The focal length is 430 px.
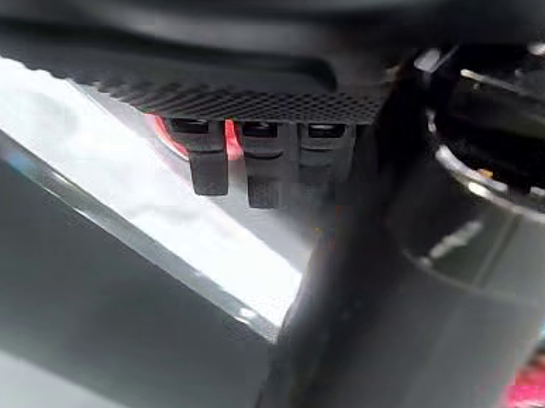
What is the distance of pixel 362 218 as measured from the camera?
0.056 metres

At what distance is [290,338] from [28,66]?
5.5 cm

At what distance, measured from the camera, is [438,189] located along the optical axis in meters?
0.047

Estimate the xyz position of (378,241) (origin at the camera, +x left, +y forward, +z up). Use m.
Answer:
(-0.013, 0.053, -0.005)

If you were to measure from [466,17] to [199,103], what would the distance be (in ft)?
0.150

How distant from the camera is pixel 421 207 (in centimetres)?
4.8

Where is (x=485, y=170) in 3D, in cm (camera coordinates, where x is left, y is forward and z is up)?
(-2.8, 5.5, 0.4)

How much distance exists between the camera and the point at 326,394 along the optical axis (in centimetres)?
6.1

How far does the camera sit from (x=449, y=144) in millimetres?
54

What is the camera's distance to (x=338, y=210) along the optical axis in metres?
0.064

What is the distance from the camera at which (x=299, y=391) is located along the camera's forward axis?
0.065 metres

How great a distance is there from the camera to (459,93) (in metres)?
0.052

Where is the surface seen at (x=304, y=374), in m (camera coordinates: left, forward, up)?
(-0.005, 0.064, -0.026)

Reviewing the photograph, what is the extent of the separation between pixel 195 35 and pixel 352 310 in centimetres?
3.9

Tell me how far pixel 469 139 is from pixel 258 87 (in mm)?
32

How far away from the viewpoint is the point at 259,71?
57 mm

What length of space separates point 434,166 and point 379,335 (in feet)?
0.075
